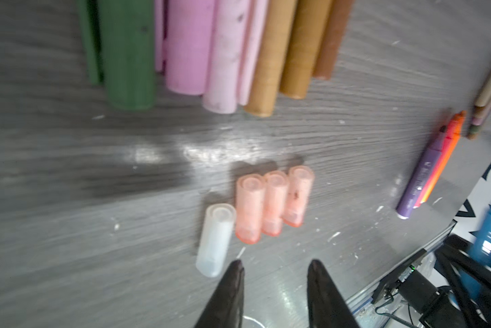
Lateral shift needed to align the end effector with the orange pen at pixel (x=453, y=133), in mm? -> 199 millimetres to the right
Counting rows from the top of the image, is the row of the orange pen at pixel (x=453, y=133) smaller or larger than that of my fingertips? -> smaller
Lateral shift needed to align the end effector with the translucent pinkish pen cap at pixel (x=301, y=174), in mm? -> 18 millimetres to the right
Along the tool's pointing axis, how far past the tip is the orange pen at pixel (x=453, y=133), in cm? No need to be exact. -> 17 centimetres
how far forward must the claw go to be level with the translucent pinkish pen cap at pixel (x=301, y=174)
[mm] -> 54 millimetres
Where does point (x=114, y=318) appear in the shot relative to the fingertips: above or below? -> below
